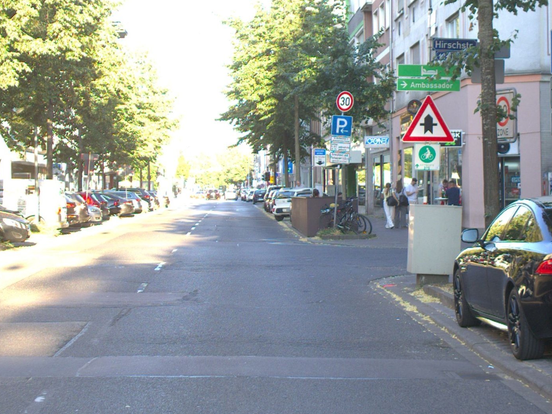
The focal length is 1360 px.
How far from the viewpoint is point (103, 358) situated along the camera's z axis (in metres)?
12.3

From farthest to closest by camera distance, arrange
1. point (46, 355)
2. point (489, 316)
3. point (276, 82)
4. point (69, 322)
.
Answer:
point (276, 82)
point (69, 322)
point (489, 316)
point (46, 355)

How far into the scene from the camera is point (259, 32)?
222ft

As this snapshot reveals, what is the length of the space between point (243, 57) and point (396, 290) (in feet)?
167

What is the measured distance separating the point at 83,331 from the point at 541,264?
541 cm

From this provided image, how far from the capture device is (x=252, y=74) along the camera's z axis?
6898cm

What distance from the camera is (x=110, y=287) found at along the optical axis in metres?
20.8

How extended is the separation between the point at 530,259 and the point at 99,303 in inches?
331

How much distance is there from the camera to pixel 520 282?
37.1 feet

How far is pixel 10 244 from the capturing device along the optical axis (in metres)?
33.4

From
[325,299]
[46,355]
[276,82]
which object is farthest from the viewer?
[276,82]

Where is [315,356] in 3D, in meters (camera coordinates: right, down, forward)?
(0.38, 1.41, 12.91)

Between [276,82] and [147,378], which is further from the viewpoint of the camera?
[276,82]

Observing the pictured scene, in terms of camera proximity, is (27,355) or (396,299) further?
(396,299)

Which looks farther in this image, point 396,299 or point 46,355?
point 396,299

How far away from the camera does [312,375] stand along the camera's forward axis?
1127cm

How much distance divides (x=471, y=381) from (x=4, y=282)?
40.1 ft

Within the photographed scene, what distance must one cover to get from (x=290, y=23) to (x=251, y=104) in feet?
20.6

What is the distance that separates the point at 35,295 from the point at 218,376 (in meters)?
9.01

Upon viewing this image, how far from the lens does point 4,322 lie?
15.7 metres

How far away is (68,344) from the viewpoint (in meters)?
13.2

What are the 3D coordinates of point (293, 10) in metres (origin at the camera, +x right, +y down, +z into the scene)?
(0.83, -9.62, 67.05)

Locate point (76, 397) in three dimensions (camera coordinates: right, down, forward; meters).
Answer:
(-1.46, 1.39, 9.89)
